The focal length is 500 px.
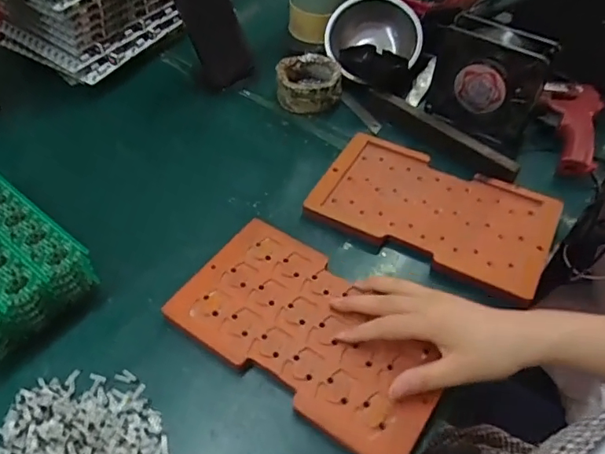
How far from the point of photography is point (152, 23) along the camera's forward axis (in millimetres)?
706

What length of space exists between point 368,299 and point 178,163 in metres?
0.281

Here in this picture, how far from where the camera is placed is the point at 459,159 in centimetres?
58.4

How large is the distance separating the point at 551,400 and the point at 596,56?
42.6 centimetres

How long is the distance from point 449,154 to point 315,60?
8.96 inches

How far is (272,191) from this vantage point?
0.571 m

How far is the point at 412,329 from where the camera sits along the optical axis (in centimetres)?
41.1

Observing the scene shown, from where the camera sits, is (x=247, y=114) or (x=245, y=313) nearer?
(x=245, y=313)

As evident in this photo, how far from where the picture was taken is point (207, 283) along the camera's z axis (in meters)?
0.472

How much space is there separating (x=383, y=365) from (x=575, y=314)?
0.158 m

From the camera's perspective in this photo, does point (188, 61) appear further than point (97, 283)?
Yes

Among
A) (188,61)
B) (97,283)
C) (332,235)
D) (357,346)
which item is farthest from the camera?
(188,61)

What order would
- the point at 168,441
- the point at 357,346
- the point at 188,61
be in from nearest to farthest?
the point at 168,441, the point at 357,346, the point at 188,61

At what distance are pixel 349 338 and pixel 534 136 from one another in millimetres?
368

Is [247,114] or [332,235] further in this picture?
[247,114]

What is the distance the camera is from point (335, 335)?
0.436 metres

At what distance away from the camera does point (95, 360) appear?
431 millimetres

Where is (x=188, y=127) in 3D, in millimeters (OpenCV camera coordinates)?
(-141, -122, 615)

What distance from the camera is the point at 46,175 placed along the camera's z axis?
1.948ft

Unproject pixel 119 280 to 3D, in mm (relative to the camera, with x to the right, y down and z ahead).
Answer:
(-181, 53, 487)

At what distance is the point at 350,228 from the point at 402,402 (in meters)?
0.189

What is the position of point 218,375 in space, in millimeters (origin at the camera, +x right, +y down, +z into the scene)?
(-74, 129, 434)

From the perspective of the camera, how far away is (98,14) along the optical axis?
636 mm
